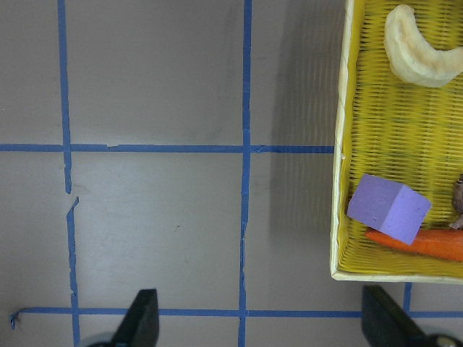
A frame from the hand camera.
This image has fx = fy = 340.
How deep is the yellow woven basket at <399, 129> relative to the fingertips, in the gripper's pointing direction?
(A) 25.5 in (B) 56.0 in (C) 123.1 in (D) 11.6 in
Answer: (D)
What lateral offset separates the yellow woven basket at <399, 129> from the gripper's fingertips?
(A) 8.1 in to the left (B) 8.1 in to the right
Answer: (B)
